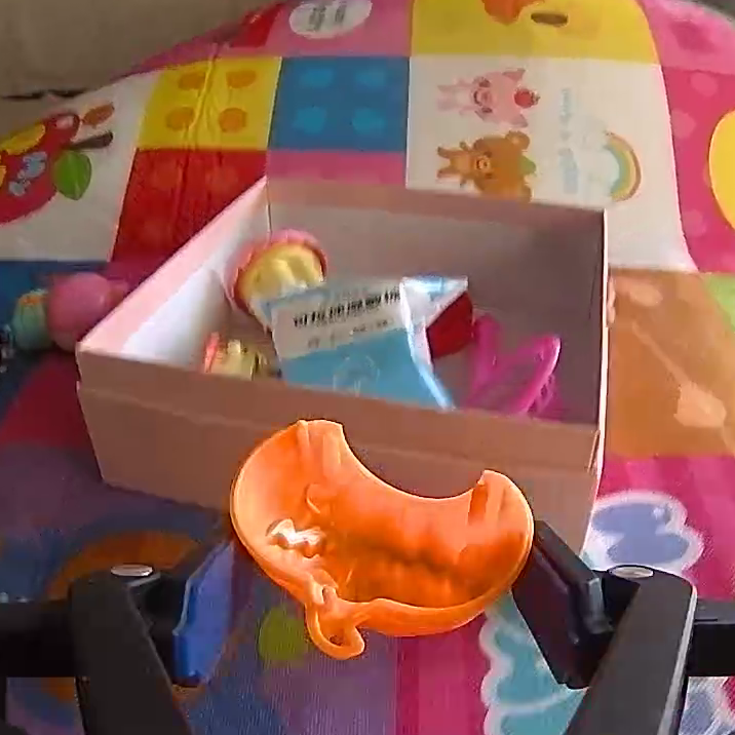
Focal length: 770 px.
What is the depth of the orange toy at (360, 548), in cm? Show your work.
True size ≈ 4.7 cm
Endpoints: (231, 508), (503, 592)
Apparent size = √((503 - 231)² + (592 - 508)²) = 285 px
Depth = focal length · true size / apparent size = 770 · 4.7 / 285 = 12.7 cm
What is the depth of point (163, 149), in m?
0.530
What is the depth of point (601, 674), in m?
0.070
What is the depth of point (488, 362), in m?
0.380
